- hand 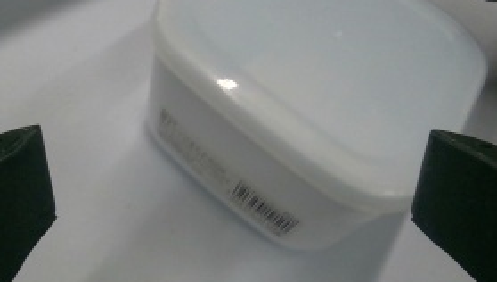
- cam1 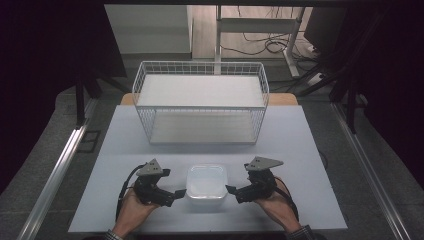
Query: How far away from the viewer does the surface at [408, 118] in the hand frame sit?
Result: 141 mm
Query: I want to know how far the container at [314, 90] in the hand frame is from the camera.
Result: 134 mm
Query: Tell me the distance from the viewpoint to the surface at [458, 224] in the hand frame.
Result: 83 mm
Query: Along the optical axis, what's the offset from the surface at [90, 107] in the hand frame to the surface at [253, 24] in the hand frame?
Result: -33 mm
